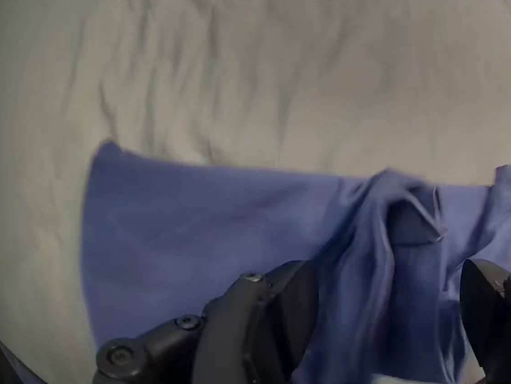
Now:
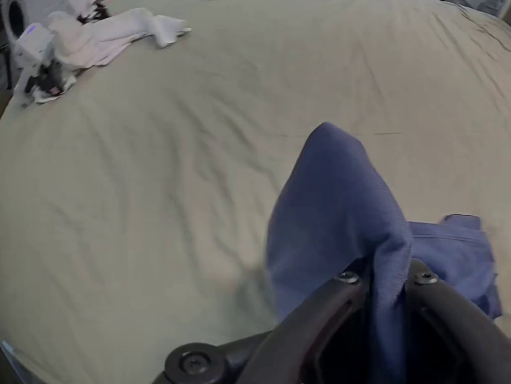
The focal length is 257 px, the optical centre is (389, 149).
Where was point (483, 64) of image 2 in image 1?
out of view
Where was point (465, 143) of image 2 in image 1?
[494, 81]
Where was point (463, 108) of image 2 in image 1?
[499, 45]
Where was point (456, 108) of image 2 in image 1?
[491, 42]
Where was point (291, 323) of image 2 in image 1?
on the gripper
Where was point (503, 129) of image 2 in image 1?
out of view
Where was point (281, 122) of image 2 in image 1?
out of view
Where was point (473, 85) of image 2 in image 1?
out of view
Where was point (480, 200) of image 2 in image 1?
[499, 158]
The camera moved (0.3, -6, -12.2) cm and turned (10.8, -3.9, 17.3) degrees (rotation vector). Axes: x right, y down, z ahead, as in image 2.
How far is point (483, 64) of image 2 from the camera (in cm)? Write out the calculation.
In image 1: out of view, so can't triangulate
Estimated depth ≈ 67.5 cm
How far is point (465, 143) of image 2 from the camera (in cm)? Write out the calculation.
In image 1: (494, 81)
Lens distortion: too large to triangulate
Estimated depth ≈ 44.5 cm
